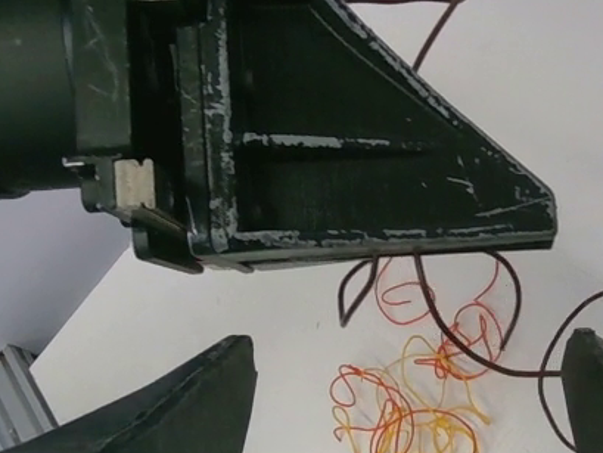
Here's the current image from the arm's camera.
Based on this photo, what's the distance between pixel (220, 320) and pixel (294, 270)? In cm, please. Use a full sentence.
Pixel (220, 320) and pixel (294, 270) sit about 9.4cm from each other.

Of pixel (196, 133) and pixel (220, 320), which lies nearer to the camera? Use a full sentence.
Between pixel (196, 133) and pixel (220, 320), the lens is nearest to pixel (196, 133).

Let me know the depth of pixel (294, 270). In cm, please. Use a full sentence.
Relative to the camera, pixel (294, 270) sits at a depth of 63.8cm.

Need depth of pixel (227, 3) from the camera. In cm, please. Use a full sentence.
The z-distance from the camera to pixel (227, 3) is 14.8cm.

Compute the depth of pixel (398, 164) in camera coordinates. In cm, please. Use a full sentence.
Pixel (398, 164) has a depth from the camera of 15.6cm.

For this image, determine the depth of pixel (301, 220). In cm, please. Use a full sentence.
From where the picture was taken, pixel (301, 220) is about 15.1cm away.

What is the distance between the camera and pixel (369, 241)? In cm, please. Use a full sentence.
From where the picture was taken, pixel (369, 241) is about 15.1cm away.

